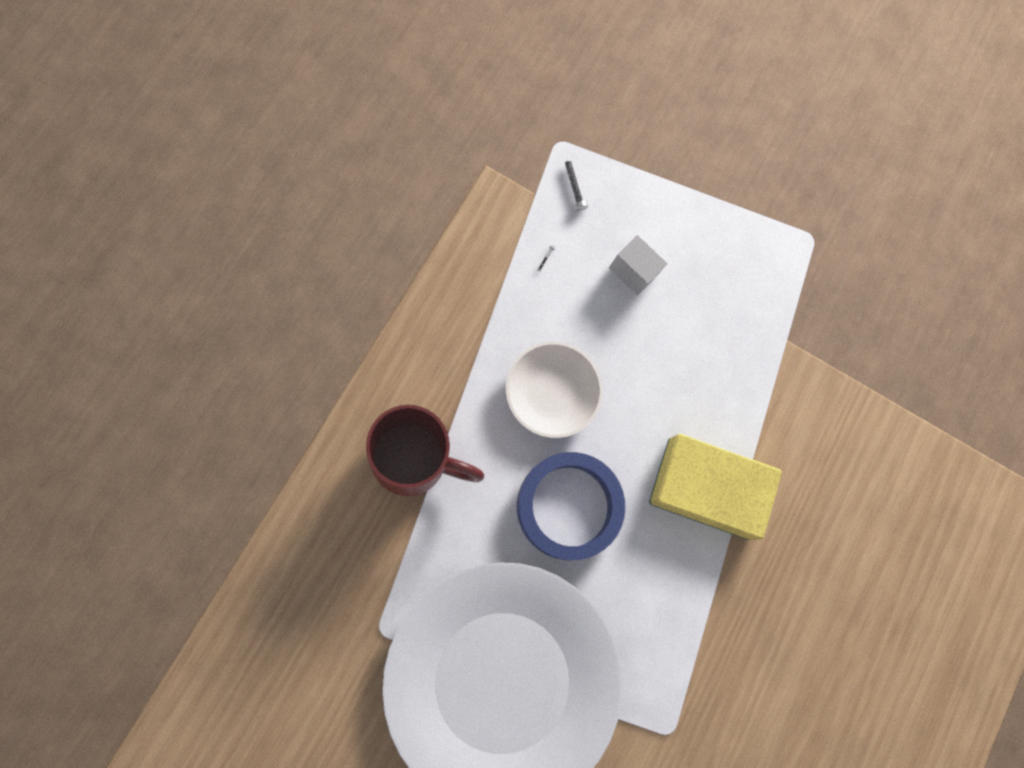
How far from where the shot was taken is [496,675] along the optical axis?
849 mm

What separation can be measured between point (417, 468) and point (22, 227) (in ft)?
4.273

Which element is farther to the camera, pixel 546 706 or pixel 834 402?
pixel 834 402

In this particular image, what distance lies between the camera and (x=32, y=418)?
1713 millimetres

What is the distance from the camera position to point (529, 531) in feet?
2.814

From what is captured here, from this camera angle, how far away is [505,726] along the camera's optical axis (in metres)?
0.841

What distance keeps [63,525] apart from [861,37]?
1.951 metres

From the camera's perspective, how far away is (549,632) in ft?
2.825

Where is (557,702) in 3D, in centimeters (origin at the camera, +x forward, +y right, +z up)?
(85.0, 4.2, -29.4)

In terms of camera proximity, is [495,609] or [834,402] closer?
[495,609]

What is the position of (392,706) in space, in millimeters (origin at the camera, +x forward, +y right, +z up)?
(820, -106, -287)

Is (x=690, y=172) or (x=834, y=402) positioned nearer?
(x=834, y=402)

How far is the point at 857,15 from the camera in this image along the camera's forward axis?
2.079m

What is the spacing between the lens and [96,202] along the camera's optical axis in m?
1.806

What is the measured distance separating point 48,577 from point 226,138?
907mm

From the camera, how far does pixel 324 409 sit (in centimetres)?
177.6

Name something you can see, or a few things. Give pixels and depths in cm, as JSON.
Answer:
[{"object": "mug", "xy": [413, 451], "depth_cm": 88.0}]

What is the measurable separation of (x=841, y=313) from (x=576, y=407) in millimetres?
1217
